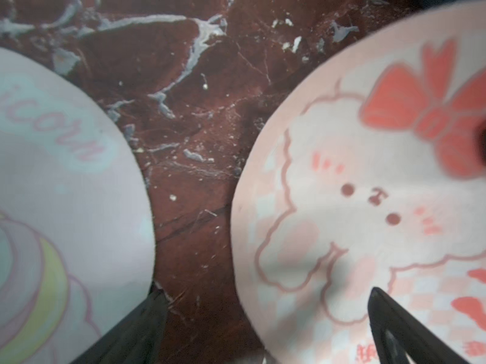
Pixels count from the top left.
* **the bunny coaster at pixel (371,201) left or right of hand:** right
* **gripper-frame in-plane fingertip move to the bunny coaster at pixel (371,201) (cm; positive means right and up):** 5.0, 3.5
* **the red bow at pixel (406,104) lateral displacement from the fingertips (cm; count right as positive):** 5.4
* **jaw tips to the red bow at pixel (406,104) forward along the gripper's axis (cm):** 2.1
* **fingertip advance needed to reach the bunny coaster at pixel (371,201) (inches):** 0.8
